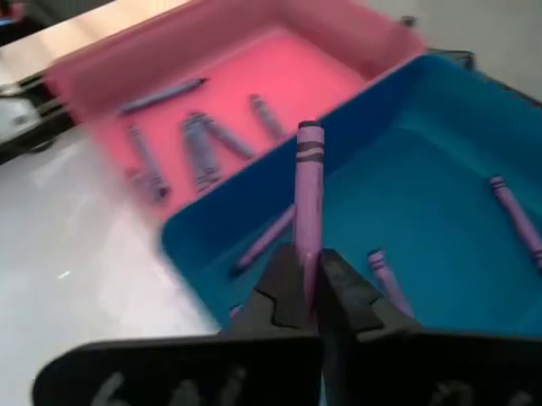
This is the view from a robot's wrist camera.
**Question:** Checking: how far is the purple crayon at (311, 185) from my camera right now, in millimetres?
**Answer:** 103 millimetres

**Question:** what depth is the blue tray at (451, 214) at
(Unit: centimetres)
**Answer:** 27.7 centimetres

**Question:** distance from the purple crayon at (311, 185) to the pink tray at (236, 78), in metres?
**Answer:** 0.295 metres

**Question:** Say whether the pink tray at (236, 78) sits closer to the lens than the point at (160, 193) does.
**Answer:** no

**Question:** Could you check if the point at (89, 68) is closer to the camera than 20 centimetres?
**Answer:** no

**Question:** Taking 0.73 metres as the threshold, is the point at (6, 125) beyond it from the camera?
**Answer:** no

